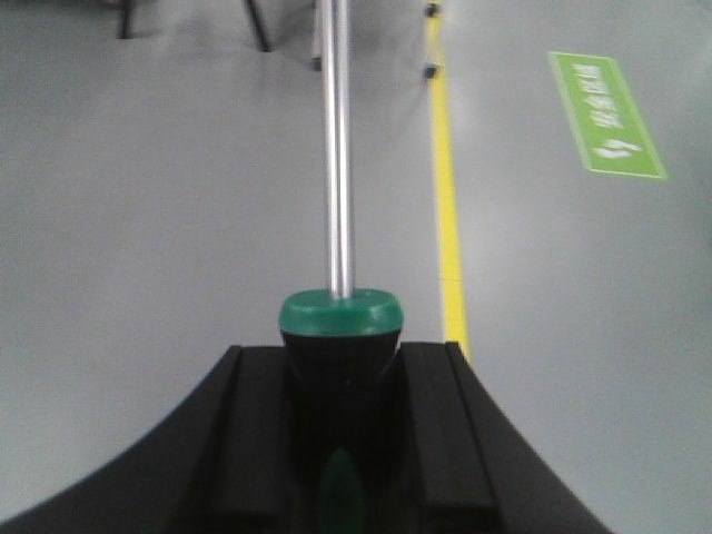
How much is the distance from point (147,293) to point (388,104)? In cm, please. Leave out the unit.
108.2
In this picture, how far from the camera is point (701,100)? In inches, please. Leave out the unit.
84.6
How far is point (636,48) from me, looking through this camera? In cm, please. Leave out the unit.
236.3
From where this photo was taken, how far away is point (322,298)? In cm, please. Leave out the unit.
11.3
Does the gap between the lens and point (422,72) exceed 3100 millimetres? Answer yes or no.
no
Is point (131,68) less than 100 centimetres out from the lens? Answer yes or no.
no
